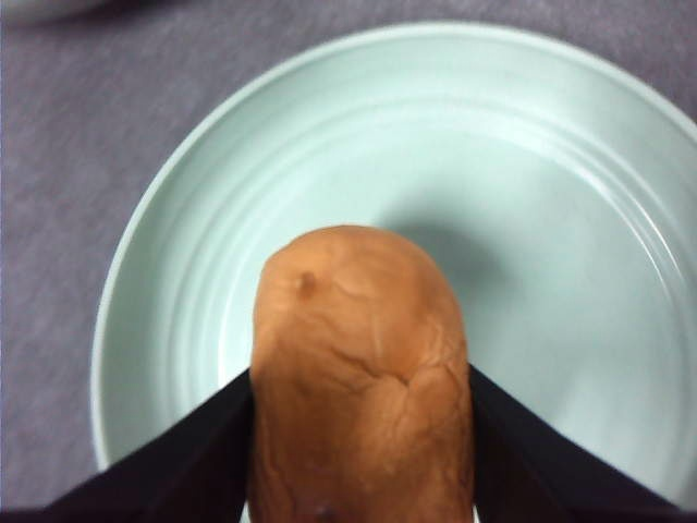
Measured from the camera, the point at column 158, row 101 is 8in away.
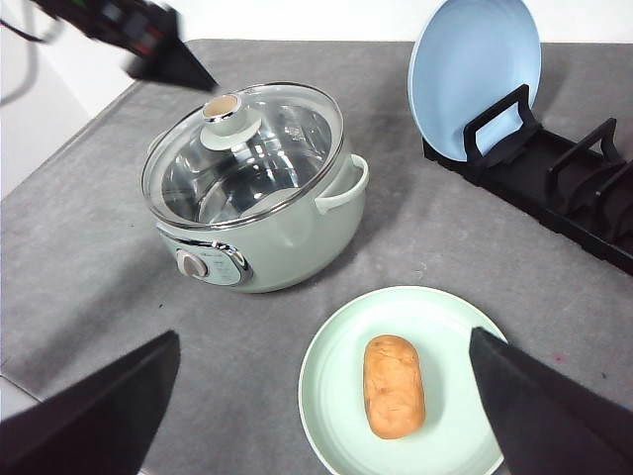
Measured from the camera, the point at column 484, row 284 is 19in away.
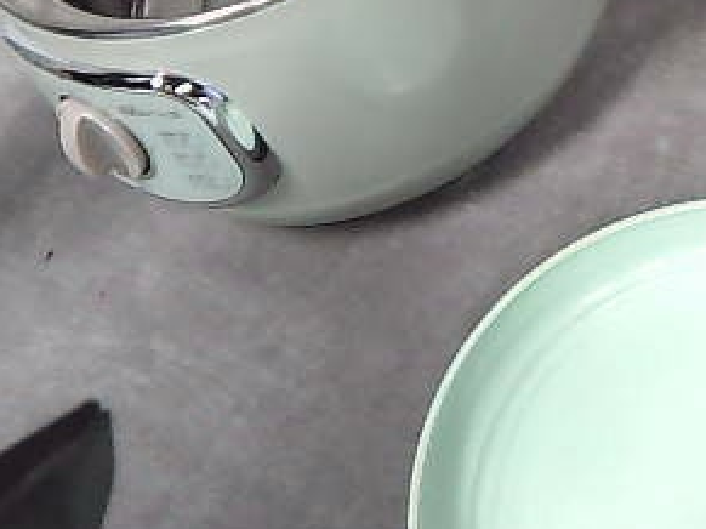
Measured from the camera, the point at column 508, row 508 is 14in away.
